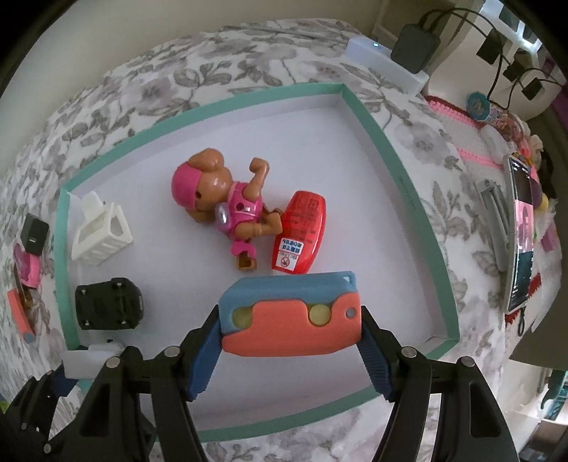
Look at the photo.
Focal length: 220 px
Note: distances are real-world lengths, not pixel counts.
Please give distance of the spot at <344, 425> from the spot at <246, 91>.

31.8 cm

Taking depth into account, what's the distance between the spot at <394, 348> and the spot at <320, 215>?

8.6 cm

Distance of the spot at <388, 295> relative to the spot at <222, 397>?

14.0 cm

